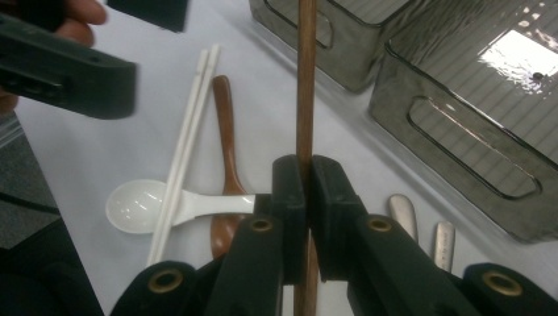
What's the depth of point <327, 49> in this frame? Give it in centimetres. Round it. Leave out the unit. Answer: 23
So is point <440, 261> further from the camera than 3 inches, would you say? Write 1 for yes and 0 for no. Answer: 1
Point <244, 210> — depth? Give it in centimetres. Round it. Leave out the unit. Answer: 20
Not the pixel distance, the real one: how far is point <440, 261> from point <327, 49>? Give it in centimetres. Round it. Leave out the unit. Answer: 18
